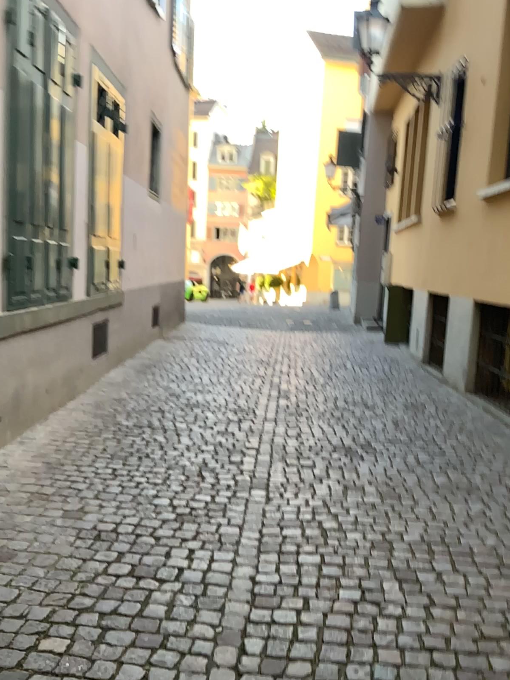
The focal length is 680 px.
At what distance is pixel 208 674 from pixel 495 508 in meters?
2.27

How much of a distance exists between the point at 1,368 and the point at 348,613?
256cm

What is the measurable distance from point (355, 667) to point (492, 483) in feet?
7.93

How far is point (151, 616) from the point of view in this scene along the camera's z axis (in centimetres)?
249

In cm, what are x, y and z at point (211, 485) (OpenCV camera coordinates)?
(-25, 85, 395)

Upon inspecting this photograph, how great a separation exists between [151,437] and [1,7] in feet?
8.98

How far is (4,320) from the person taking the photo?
408 centimetres

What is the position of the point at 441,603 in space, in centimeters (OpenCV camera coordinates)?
(73, 104, 265)

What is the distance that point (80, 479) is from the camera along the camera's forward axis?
12.7 feet

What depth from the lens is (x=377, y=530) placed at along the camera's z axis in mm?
3398

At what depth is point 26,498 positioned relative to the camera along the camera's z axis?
3.53m

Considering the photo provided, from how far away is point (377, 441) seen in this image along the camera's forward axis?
16.0ft

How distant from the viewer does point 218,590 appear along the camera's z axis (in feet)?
8.93

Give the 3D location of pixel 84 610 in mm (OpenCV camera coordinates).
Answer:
(-624, 988, 2494)

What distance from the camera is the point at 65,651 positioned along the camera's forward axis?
224cm

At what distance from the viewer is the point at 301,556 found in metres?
3.09
